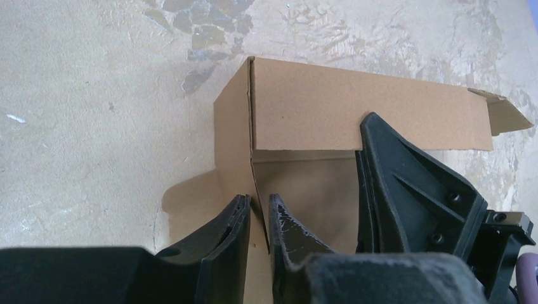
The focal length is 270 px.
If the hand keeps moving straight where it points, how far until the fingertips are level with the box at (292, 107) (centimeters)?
Roughly 3.8 cm.
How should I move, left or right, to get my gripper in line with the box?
My answer: right.
